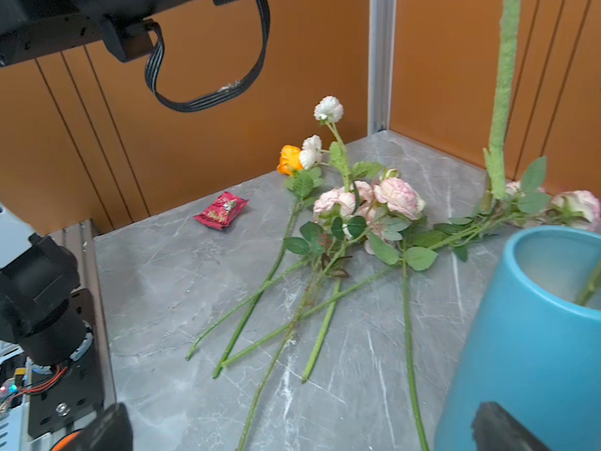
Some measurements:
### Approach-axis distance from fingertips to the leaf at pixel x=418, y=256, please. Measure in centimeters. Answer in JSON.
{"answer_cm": 35.0}

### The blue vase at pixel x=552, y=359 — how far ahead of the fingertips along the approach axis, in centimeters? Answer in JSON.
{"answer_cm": 6.3}

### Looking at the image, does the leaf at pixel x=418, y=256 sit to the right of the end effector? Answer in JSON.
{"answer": true}

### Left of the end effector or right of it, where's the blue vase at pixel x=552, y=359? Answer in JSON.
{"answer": "right"}

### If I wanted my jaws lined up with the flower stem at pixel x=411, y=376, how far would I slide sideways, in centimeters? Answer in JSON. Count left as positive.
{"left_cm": -12.0}

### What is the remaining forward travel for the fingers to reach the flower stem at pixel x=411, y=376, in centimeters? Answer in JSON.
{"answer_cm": 19.6}

